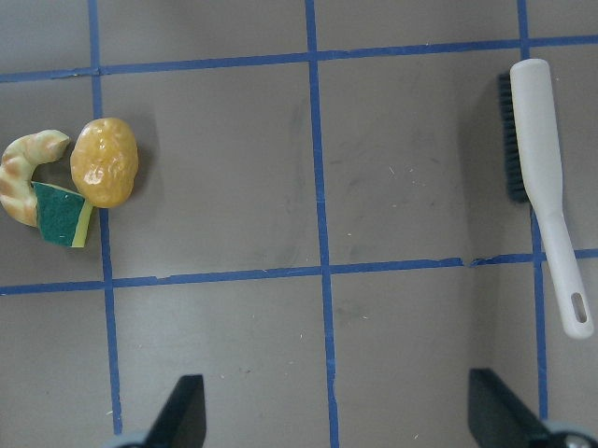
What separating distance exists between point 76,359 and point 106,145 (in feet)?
0.807

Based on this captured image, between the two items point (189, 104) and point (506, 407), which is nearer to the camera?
point (506, 407)

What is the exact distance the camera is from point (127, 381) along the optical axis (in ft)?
1.609

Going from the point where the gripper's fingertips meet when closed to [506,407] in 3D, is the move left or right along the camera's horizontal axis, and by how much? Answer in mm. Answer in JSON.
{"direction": "right", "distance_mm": 45}

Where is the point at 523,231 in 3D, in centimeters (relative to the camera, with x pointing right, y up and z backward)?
(24.9, -0.7, -48.3)

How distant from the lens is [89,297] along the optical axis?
1.602ft

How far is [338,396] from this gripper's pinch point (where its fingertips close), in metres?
0.357

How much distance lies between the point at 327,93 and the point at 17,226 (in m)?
0.380

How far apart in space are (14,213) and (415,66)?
465 mm

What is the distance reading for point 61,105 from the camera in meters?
0.484

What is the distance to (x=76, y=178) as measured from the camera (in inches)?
17.63

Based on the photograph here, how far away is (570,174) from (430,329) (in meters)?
0.233

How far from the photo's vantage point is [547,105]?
0.433 m

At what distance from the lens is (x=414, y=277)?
0.485 metres

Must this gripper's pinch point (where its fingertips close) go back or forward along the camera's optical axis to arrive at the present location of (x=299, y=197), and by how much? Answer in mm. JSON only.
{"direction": "forward", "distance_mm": 322}

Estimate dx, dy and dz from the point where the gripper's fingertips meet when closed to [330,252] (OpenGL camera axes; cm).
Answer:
(2.1, 2.8, -32.4)

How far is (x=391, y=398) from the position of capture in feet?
1.606

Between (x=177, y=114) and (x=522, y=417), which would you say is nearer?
(x=522, y=417)

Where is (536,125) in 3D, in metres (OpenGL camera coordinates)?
(0.236, 0.100, -0.432)

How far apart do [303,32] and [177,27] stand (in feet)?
0.453

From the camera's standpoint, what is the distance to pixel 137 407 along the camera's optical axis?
491 mm

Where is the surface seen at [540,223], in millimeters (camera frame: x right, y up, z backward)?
(240, 2, -432)

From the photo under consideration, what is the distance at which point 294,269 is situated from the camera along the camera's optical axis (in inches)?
19.11

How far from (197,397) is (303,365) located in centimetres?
37.0
